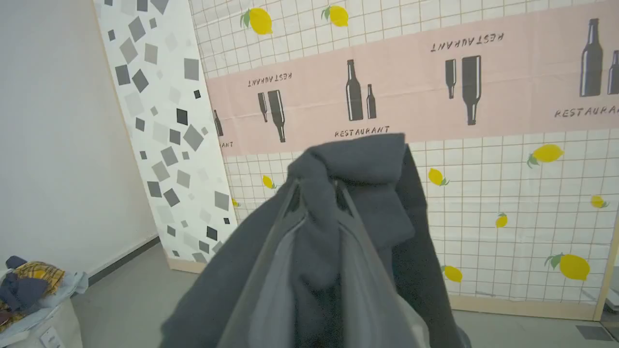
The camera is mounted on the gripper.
does the spot at pixel (46, 145) sit closer to the lens than the spot at pixel (379, 128) does
Return JSON.
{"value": false}
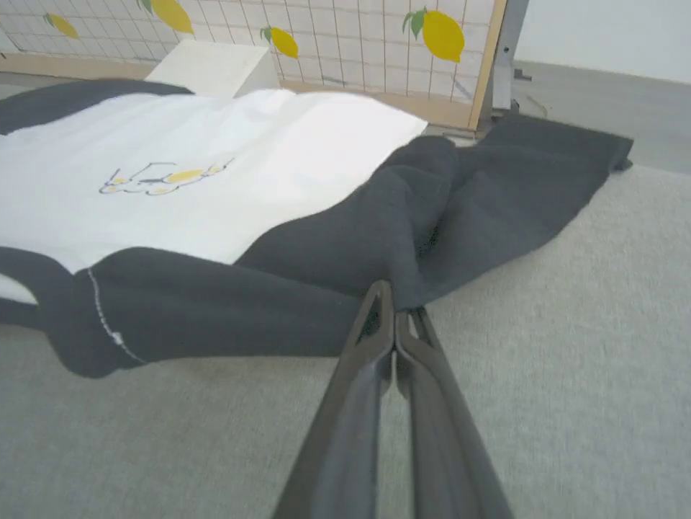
does the white box seen at (216, 68) sit closer to the lens than the spot at pixel (483, 33) does
Return JSON.
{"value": false}
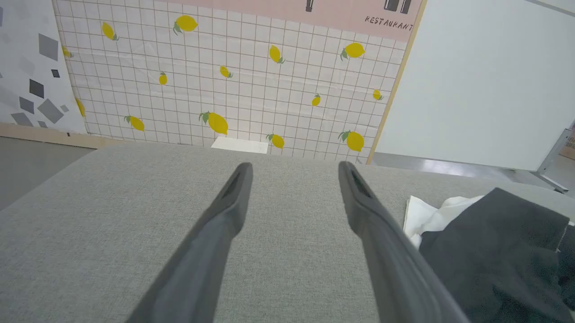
does the spot at pixel (52, 136) sit closer to the lens than the garment seen at (489, 233) does
Return JSON.
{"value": false}
